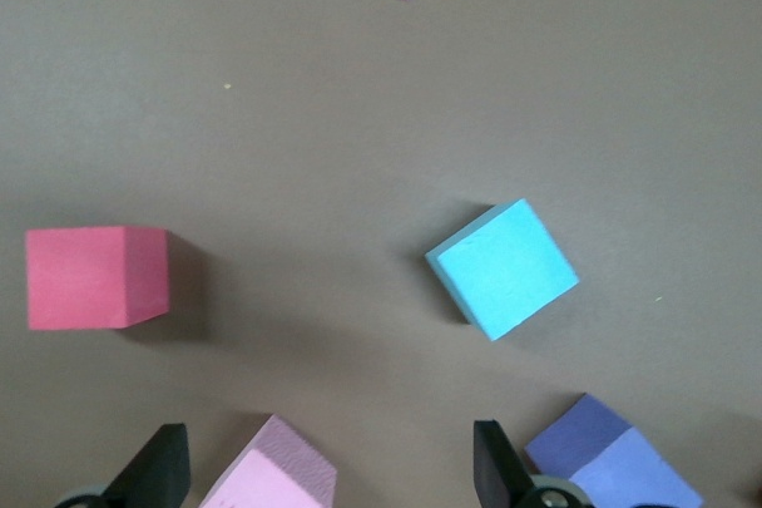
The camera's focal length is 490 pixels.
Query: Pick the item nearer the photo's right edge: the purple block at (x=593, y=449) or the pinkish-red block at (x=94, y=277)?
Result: The purple block
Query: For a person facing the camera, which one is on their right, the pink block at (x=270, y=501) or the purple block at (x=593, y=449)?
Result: The pink block
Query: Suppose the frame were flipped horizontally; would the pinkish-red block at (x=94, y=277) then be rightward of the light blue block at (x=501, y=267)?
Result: Yes
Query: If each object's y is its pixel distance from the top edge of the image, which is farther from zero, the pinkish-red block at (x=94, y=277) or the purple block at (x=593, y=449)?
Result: The purple block
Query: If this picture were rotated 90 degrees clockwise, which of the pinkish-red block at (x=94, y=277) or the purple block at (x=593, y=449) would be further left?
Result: The purple block
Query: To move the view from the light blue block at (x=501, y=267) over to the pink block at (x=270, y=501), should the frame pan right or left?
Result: Left
